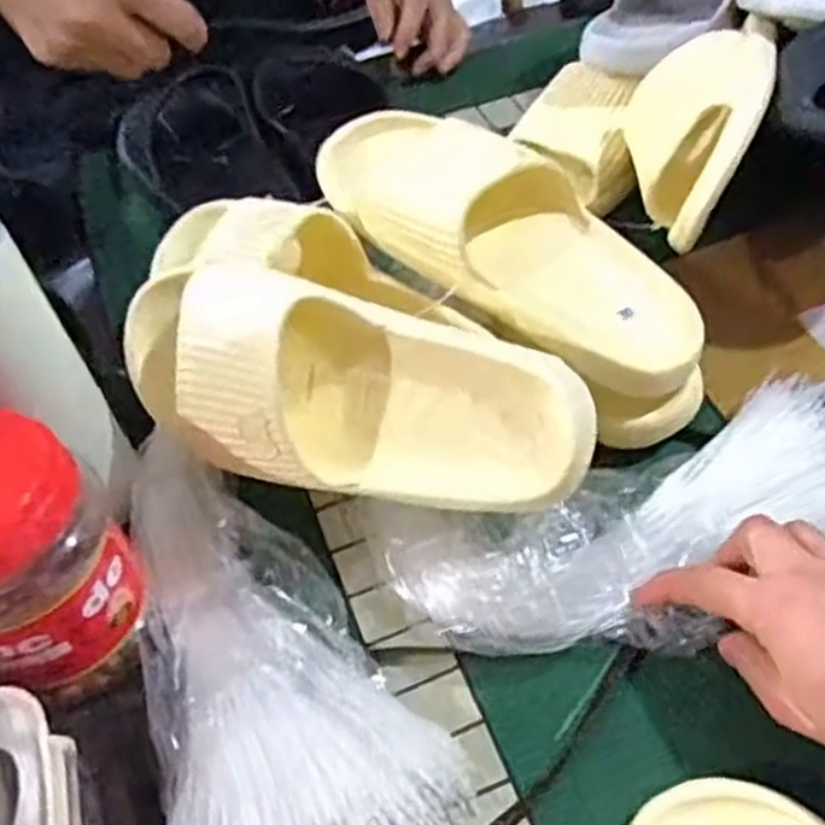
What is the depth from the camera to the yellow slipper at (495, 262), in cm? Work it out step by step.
Edge pixels: (334, 131), (700, 358)
Actual size across the line of sight ≈ 24.5 cm
Size in the image = √((700 − 334)² + (358 − 131)²) = 431 px
Focal length ≈ 950 px
Depth = focal length × actual size / size in the image = 950 × 24.5 / 431 = 54.0 cm
